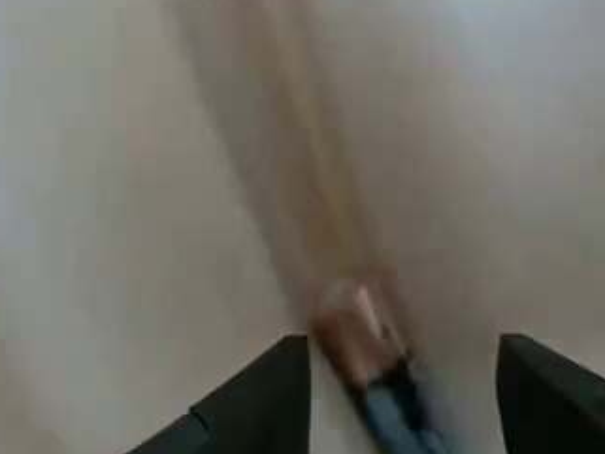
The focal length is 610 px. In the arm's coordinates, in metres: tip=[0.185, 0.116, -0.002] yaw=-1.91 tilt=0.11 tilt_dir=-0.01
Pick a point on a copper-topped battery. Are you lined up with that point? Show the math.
Copper-topped battery: at (383, 396)
Spot straight below the gripper: (401, 345)
Offset right in the image ≈ -0.004 m
Offset up in the image ≈ -0.011 m
Image right, in the arm's axes = (cos(yaw), sin(yaw)) = (cos(-1.91), sin(-1.91)) = (-0.333, -0.943)
Image up, in the arm's axes = (-sin(yaw), cos(yaw)) = (0.943, -0.333)
Move = offset right · image right + offset up · image up = -0.004 · (-0.333, -0.943) + (-0.011) · (0.943, -0.333) = (-0.009, 0.007) m
Goal = tip + move = (0.185, 0.116) + (-0.009, 0.007) = (0.176, 0.123) m
Distance to move = √((-0.009)² + 0.007²) = 0.011 m
Lined up (within 0.02 m)? 0.011 < 0.02, so yes
